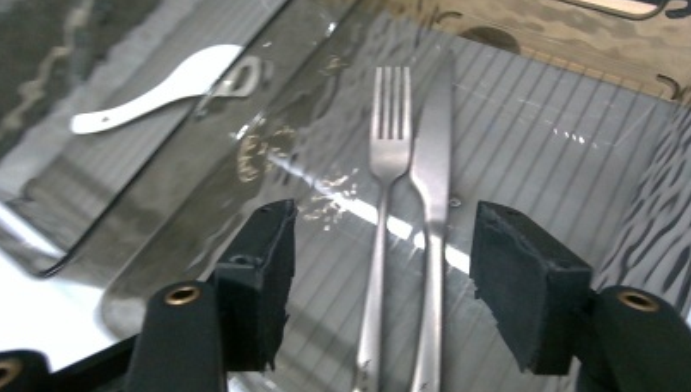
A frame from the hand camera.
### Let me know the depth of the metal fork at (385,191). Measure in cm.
20.9 cm.

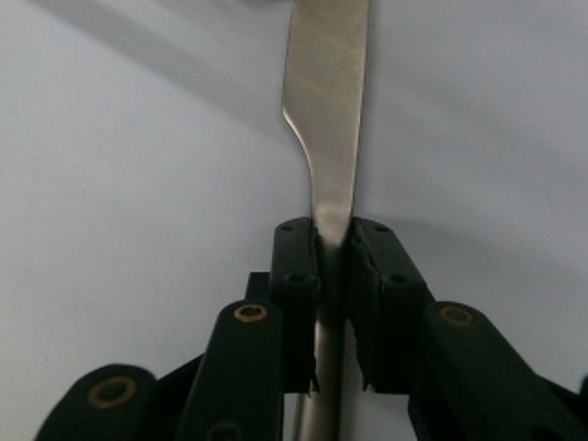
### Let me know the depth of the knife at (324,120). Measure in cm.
9.3 cm.

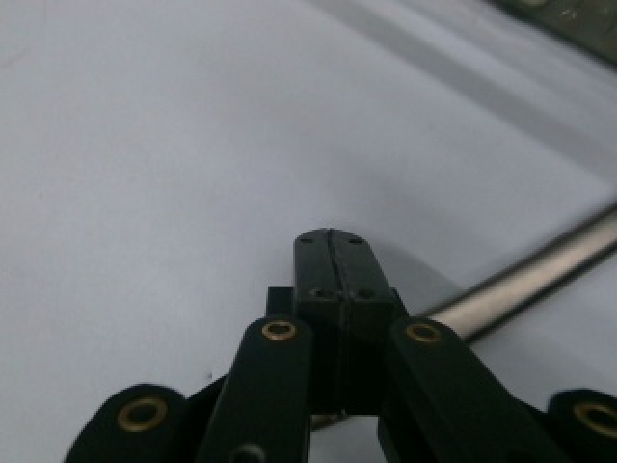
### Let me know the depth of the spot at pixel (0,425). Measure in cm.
11.5 cm.

